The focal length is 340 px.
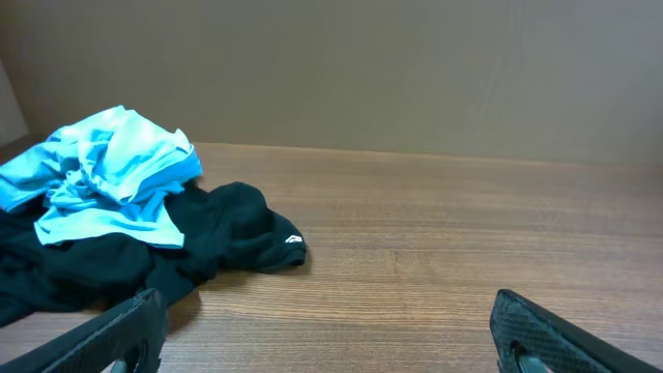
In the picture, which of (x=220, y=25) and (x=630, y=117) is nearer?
(x=220, y=25)

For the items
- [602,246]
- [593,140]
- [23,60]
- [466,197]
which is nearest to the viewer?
[602,246]

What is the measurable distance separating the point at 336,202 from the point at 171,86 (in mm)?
358

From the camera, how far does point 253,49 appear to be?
1.771 feet

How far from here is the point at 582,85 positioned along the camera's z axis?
56.3 cm

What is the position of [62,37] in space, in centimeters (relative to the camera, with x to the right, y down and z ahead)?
(-43.3, -24.1, 53.6)

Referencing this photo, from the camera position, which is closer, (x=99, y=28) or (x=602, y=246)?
(x=602, y=246)

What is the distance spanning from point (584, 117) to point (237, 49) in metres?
0.613

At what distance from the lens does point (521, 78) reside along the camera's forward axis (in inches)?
21.97

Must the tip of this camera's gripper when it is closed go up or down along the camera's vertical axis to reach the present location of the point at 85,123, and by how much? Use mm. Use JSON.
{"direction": "up", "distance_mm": 107}

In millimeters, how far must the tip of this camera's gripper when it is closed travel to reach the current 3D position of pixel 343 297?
233

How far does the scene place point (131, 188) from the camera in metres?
0.331

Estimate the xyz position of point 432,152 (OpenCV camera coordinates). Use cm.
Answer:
(18.9, -6.5, 63.2)

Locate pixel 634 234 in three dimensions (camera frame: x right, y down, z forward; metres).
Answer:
(0.398, 0.062, 0.437)

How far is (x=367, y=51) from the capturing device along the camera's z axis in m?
0.539

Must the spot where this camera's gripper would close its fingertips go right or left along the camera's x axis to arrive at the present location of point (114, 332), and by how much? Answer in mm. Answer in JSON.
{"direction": "left", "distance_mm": 46}

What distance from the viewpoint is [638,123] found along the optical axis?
59.8 centimetres

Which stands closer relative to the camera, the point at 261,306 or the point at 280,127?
the point at 261,306

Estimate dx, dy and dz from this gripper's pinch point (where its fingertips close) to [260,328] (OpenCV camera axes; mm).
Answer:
(-59, 86, 188)

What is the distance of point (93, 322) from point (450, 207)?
45.4 cm

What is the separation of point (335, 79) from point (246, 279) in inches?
14.48

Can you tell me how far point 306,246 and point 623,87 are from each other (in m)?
0.606

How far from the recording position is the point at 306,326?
28.7cm

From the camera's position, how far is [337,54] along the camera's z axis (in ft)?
1.777

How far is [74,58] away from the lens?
0.552m

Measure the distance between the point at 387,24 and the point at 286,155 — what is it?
268 mm

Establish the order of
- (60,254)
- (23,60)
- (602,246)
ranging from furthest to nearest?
(23,60) → (602,246) → (60,254)
